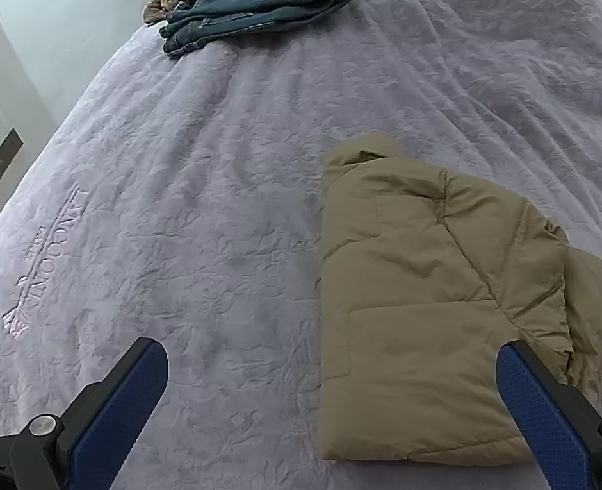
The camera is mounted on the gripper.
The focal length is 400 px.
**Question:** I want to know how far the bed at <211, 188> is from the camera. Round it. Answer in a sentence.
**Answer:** I'd estimate 0.57 meters.

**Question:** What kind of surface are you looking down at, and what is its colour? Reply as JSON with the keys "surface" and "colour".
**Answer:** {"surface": "blanket", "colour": "greyish purple"}

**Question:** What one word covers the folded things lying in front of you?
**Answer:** Clothes

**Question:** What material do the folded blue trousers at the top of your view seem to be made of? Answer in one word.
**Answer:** Denim

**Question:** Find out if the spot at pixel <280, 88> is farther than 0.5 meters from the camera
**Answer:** Yes

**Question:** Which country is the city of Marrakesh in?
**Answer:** Morocco

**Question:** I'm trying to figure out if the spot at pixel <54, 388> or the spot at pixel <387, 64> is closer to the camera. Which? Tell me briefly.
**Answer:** The spot at pixel <54, 388>, by the look of it.

